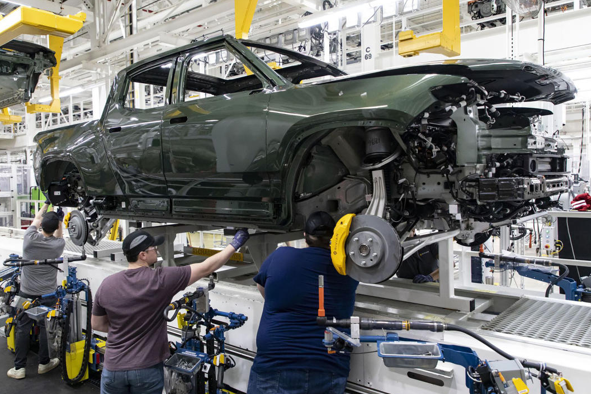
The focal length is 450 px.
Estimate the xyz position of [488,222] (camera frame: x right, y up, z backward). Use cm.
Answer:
(112, -15, -264)

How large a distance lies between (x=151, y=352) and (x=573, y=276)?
5.22 meters

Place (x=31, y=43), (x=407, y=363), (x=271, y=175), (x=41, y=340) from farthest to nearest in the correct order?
(x=31, y=43) > (x=41, y=340) > (x=271, y=175) > (x=407, y=363)

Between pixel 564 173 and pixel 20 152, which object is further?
pixel 20 152

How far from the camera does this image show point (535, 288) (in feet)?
25.4

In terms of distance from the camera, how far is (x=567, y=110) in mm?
14283

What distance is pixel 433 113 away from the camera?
2150 millimetres

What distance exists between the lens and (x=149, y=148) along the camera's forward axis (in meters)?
3.14

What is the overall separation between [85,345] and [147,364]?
2.05 m

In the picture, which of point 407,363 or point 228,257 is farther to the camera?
point 228,257

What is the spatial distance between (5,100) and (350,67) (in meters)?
6.17

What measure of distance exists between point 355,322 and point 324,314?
218 millimetres

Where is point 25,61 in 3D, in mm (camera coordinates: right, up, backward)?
(-3458, 1743, -5597)

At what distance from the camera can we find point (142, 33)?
6337 mm

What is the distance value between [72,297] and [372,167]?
10.9 feet

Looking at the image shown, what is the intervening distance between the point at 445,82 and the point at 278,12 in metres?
5.69

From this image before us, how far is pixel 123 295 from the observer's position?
245cm

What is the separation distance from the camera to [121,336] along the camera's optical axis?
2498 mm

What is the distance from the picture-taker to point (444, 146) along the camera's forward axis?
7.50ft

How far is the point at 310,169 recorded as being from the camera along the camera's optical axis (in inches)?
103

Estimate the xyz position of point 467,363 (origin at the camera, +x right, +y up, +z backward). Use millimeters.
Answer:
(647, -629, -1718)

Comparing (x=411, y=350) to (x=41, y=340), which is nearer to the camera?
(x=411, y=350)

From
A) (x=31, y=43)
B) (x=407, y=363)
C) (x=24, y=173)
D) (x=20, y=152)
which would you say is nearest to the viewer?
(x=407, y=363)
